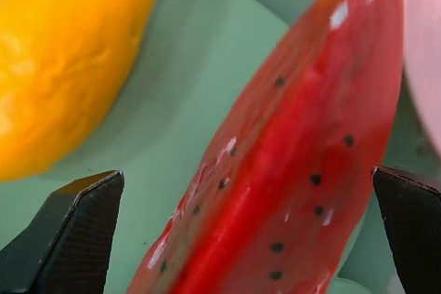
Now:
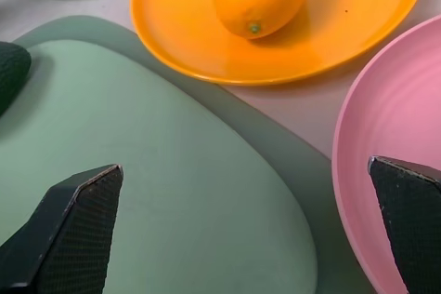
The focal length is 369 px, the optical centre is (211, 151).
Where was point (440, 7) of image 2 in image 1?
out of view
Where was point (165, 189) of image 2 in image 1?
[176, 85]
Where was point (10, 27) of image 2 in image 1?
out of view
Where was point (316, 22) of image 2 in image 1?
out of view
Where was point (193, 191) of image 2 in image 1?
[211, 85]
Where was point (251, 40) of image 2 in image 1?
out of view
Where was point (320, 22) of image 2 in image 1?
out of view
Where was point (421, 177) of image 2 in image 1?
on the gripper
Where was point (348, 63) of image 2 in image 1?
out of view
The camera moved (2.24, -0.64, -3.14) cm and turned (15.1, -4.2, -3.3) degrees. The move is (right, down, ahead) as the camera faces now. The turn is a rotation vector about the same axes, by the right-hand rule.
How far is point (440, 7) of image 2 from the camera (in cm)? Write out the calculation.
In image 1: out of view, so can't triangulate
Estimated depth ≈ 21.1 cm
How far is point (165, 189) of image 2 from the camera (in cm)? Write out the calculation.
In image 1: (176, 85)
Lens distortion: small
Without the rotation = (176, 85) rotated by (-15.1, 4.2, 3.3) degrees = (205, 182)
Parallax in x = 205 - 165 = 40 px
Pixels from centre = 205 - 211 = -6 px
Depth = (focal length × move right - pixels from centre × move ahead) / parallax = (369 × 2.24 - (-6) × (-3.14)) / 40 = (826.56 - 18.84) / 40 = 807.72 / 40 = 20.2 cm
